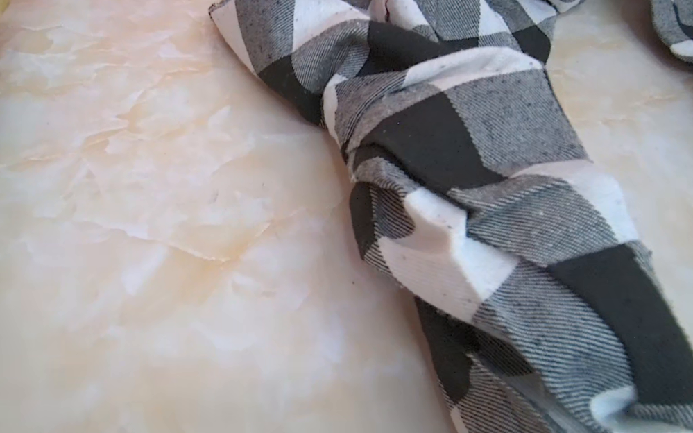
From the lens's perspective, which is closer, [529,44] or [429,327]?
[429,327]

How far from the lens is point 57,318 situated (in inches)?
6.23

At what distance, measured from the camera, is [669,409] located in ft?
0.409

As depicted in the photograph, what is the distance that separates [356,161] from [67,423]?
0.431ft

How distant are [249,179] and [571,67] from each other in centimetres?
21.1

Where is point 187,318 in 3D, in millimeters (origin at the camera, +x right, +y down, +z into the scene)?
(-62, 37, 169)

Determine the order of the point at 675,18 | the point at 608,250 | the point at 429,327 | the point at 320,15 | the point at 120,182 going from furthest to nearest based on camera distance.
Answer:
the point at 675,18
the point at 320,15
the point at 120,182
the point at 429,327
the point at 608,250

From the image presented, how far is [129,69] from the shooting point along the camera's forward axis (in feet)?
0.829

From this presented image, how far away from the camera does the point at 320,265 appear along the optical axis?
0.195 meters

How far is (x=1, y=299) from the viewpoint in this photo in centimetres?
15.8

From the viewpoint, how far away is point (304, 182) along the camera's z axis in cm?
22.1

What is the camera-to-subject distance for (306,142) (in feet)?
0.782

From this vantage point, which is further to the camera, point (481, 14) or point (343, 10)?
point (481, 14)

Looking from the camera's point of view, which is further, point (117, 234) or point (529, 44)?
point (529, 44)

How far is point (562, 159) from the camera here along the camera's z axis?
0.550 ft

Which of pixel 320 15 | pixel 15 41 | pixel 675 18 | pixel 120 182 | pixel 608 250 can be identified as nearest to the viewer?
pixel 608 250

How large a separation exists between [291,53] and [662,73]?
23.5 cm

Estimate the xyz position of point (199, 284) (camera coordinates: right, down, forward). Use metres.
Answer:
(-0.060, 0.025, 0.179)

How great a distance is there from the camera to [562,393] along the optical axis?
11.8 cm

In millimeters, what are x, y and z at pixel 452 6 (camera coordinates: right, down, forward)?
(49, -98, 250)

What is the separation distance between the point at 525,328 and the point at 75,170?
19.4 cm

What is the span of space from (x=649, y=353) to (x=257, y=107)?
0.634ft

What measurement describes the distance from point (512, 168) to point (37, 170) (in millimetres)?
200
